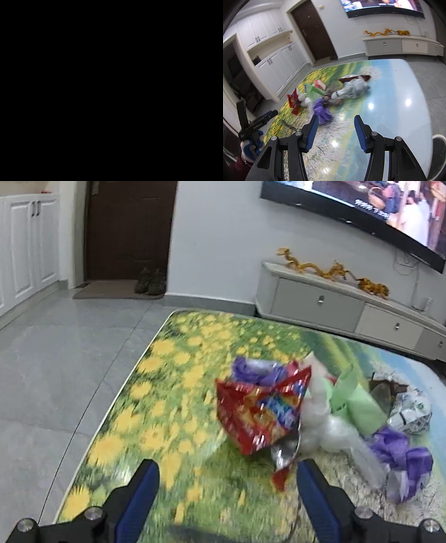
Operator: Which would the camera see as farther away: the red snack bag seen at (261, 411) or the crumpled white printed wrapper seen at (411, 413)? Use a full sentence.
Robot: Of the red snack bag seen at (261, 411) and the crumpled white printed wrapper seen at (411, 413), the one sitting further away is the crumpled white printed wrapper.
Operator: By how much does the camera's distance to the flower-print table seen at (158, 407) exceed its distance to the spot at (167, 526)? Use a full sentence.
Robot: The flower-print table seen at (158, 407) sits deeper in the scene than the spot at (167, 526), by 10 cm.
Operator: What depth would a depth sensor at the camera report for the brown door seen at (133, 201)? Use a full sentence.
Robot: The camera is separated from the brown door seen at (133, 201) by 181 cm.
